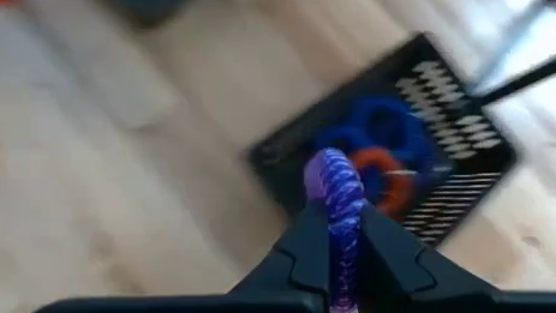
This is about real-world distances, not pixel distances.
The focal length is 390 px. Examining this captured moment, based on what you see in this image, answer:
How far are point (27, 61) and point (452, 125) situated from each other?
29.1cm

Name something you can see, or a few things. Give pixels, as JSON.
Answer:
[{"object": "purple coiled band", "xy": [338, 196]}]

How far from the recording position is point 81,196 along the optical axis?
0.806 ft

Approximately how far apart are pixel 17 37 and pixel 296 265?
0.901 ft

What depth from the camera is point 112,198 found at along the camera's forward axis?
249 millimetres

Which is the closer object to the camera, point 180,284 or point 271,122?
point 180,284

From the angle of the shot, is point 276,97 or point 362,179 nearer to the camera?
point 362,179

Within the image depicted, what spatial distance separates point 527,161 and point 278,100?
0.218 m

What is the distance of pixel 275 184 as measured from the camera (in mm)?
247

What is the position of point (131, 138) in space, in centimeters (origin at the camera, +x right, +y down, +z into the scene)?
(-9.4, -1.2, 25.9)

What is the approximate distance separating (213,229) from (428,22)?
249mm

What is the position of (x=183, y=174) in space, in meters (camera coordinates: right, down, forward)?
(-0.061, 0.012, 0.260)

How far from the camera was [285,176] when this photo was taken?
0.250 metres

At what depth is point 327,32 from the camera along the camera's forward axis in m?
0.306

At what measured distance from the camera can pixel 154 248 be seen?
247 millimetres

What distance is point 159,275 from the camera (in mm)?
244

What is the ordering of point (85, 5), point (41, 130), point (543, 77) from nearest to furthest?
1. point (543, 77)
2. point (41, 130)
3. point (85, 5)

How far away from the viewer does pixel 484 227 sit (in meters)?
0.293
